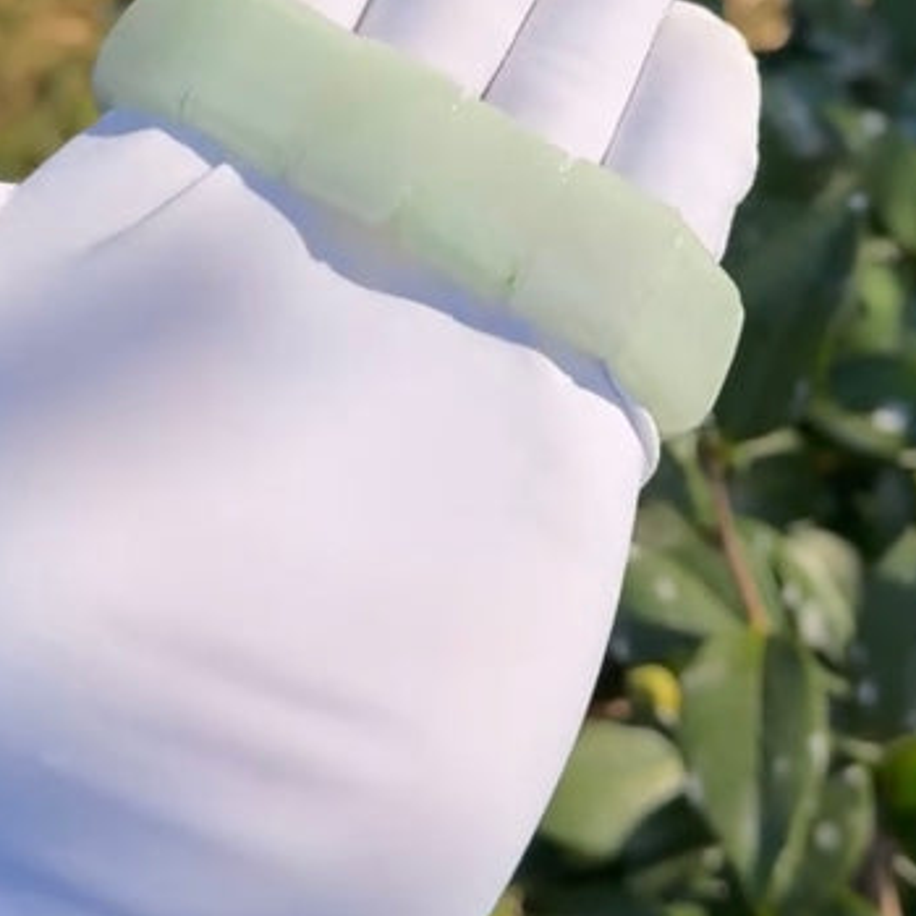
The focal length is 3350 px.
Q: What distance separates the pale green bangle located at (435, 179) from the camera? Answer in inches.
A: 13.9 inches.
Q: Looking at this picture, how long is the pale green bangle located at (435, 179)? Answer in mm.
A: 74 millimeters.
